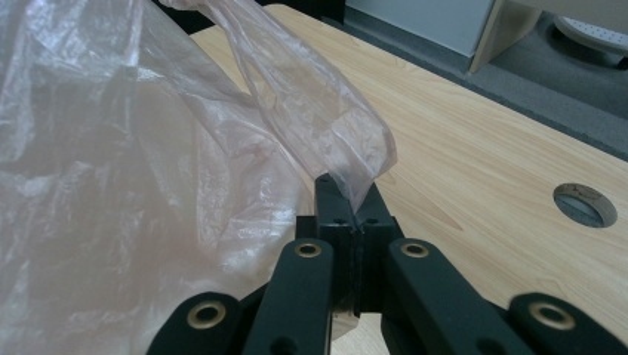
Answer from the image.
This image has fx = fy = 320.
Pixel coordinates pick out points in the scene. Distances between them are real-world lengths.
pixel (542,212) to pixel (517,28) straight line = 167.2 centimetres
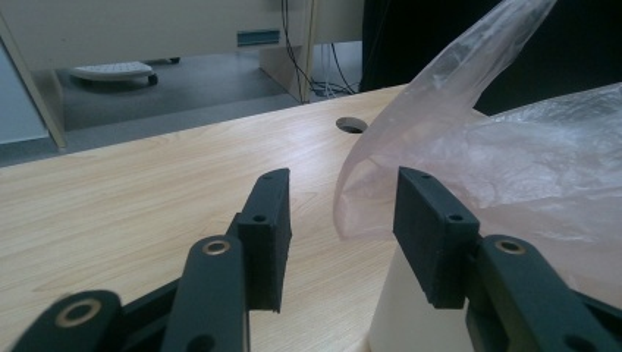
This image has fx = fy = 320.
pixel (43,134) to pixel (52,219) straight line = 128.2 centimetres
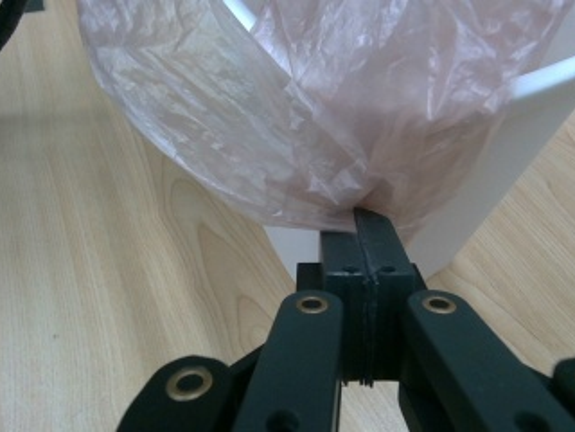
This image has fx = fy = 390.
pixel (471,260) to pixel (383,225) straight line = 16.6 centimetres
